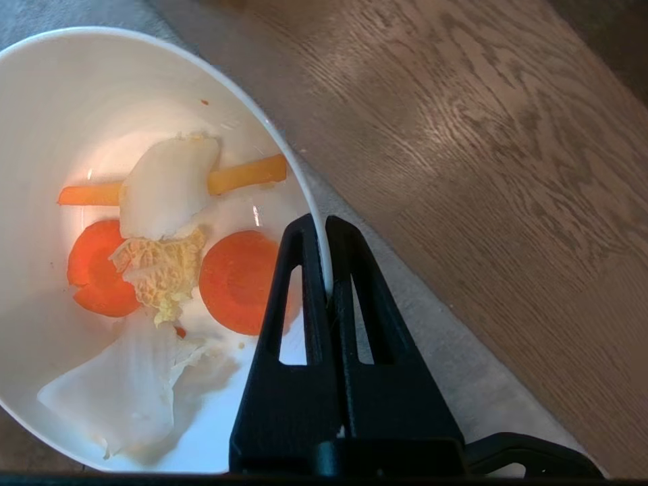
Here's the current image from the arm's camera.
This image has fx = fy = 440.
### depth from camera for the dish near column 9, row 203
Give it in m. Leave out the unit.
0.136

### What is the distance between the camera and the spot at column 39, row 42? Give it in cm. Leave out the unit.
10.3

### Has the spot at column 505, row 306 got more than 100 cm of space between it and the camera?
No

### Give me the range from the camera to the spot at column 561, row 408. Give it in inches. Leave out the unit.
31.3

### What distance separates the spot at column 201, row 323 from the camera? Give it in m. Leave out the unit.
0.157

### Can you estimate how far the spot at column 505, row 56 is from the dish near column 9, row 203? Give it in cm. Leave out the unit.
74.3

